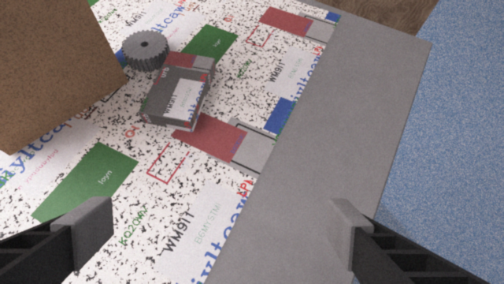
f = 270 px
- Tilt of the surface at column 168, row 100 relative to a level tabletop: 0 deg
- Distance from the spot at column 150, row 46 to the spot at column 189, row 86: 3.2 inches
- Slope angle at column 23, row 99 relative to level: 90 deg
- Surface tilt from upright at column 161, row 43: 87 deg
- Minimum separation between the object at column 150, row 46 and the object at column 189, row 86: 0.3 inches
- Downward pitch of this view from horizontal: 60 deg
